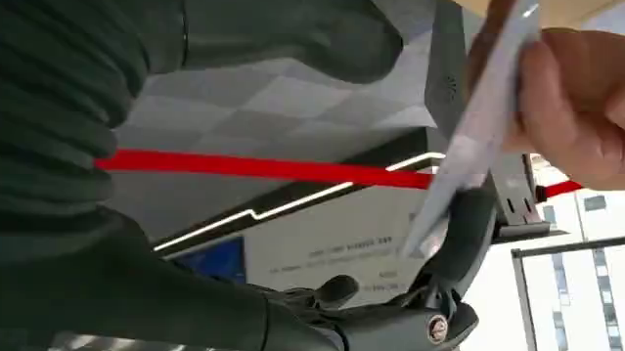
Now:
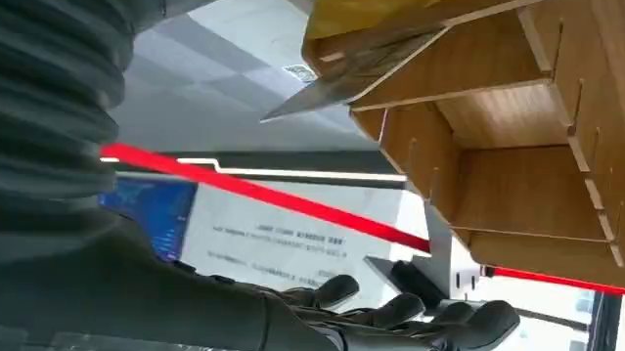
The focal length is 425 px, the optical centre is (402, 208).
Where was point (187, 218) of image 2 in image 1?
[244, 271]
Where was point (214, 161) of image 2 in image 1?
[250, 211]
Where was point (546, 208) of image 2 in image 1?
out of view
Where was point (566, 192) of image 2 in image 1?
out of view
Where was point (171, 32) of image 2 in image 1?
[165, 88]
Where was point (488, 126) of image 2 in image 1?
out of view
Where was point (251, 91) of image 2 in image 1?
[257, 122]
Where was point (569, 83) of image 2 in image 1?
out of view
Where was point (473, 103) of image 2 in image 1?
out of view
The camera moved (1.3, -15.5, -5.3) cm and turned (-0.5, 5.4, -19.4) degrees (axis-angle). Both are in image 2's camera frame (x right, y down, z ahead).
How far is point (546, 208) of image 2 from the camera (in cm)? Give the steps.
Same point in image 1: out of view, so can't triangulate
Estimated depth ≈ 22.8 cm
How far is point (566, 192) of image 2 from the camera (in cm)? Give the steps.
Same point in image 1: out of view, so can't triangulate
Estimated depth ≈ 22.3 cm
